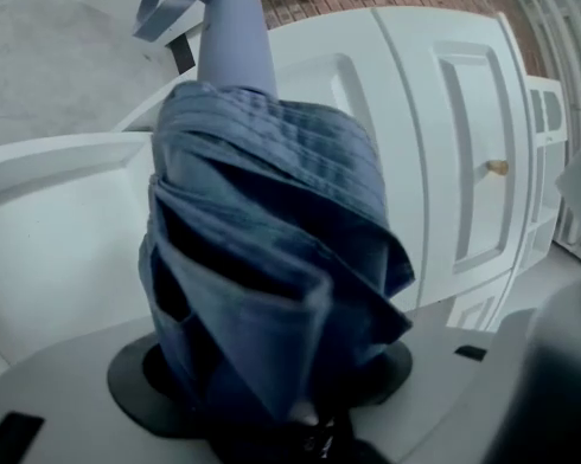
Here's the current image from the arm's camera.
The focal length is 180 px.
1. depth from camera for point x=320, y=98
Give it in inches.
5.5 inches or so.
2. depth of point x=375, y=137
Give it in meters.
Estimated at 0.151 meters.
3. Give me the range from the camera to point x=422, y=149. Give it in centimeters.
The depth is 15.2 centimeters.
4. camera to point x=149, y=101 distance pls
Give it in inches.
Roughly 6.1 inches from the viewpoint.
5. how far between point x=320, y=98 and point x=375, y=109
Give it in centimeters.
The distance is about 5.1 centimeters.
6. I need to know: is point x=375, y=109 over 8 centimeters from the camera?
Yes
